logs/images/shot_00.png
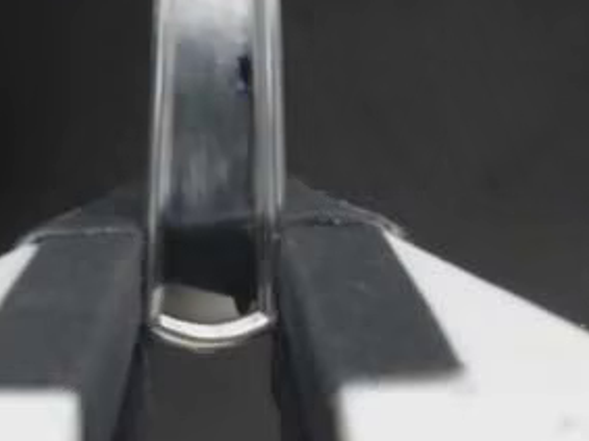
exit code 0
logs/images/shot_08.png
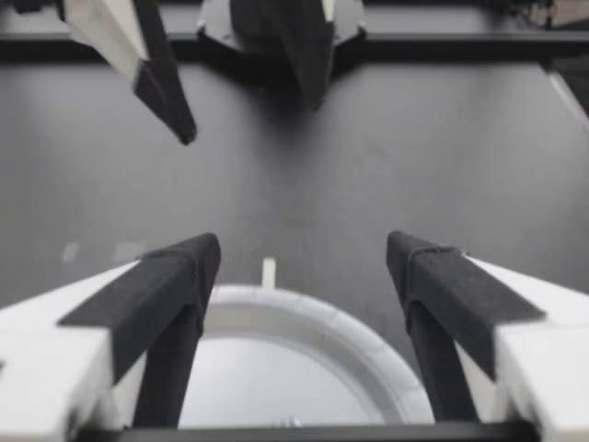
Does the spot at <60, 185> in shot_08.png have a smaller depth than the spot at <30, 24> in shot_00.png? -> no
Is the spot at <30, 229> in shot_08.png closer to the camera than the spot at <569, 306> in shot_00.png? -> no
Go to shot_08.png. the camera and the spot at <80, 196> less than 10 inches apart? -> no
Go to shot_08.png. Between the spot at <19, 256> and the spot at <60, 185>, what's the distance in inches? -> 3.1 inches
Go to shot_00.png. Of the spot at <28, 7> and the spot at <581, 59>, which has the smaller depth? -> the spot at <28, 7>
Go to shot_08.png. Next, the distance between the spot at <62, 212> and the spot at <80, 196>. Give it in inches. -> 0.8 inches
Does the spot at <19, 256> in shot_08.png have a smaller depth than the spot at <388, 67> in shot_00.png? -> no
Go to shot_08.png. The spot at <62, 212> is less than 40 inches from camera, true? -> yes
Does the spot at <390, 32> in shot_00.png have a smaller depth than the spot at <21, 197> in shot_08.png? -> yes
